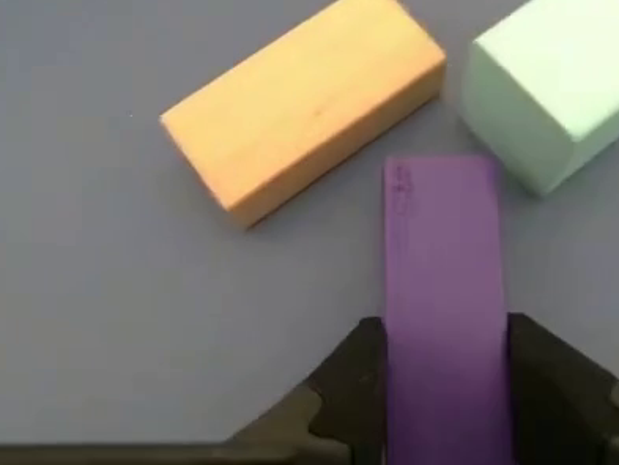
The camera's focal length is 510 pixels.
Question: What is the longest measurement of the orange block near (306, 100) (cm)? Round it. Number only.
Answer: 6

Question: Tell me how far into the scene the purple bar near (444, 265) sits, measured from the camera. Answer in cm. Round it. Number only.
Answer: 10

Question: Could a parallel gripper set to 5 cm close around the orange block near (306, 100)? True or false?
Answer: True.

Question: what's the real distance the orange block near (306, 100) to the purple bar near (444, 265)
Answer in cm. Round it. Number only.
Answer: 5

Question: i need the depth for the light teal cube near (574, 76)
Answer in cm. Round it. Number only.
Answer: 10

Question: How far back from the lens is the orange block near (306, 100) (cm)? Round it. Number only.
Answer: 11

